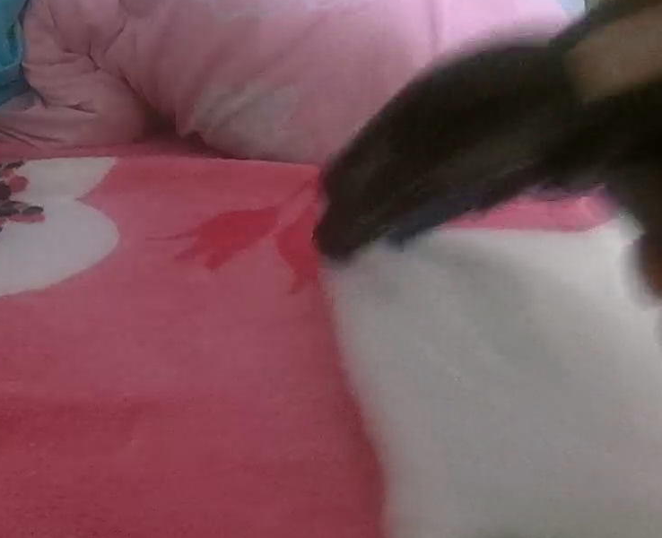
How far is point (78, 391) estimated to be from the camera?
198mm

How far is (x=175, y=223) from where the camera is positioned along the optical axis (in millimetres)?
326

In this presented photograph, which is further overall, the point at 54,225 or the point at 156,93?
the point at 156,93

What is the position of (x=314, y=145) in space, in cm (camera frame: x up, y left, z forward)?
(7.5, 0.9, 40.2)

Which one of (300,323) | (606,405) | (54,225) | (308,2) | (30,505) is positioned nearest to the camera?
(30,505)

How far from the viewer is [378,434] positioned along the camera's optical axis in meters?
0.192

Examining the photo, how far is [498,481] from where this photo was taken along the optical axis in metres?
0.170

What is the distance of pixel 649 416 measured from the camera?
210mm

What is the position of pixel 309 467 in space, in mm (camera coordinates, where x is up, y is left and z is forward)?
(-56, 6, 183)

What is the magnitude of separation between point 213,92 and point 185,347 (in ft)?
0.708

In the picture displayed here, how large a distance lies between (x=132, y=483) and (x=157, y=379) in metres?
0.051

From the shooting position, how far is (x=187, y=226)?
32.5 centimetres

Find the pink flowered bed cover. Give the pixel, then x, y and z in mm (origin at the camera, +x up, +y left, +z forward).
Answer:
[74,420], at (-43, 76, 185)

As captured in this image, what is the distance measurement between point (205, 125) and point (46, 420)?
0.873ft

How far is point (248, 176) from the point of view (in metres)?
0.380

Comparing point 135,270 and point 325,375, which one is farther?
point 135,270

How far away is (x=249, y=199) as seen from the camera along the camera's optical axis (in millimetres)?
362

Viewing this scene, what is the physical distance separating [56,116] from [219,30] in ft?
0.387

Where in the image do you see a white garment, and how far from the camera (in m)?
(523, 384), 0.216 m
